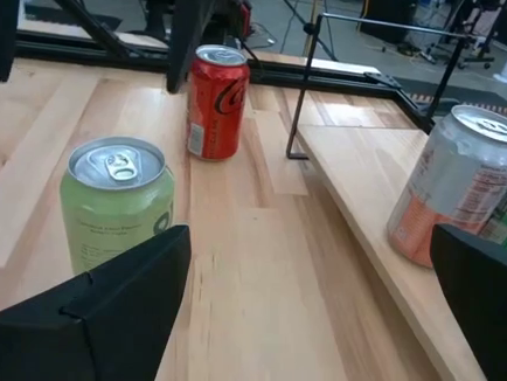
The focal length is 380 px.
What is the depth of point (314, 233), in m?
0.391
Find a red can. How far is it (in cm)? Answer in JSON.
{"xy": [217, 99], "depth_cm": 40.4}
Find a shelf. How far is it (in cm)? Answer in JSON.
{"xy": [377, 213], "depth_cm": 36.1}
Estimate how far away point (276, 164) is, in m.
0.482
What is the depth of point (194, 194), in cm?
40.3
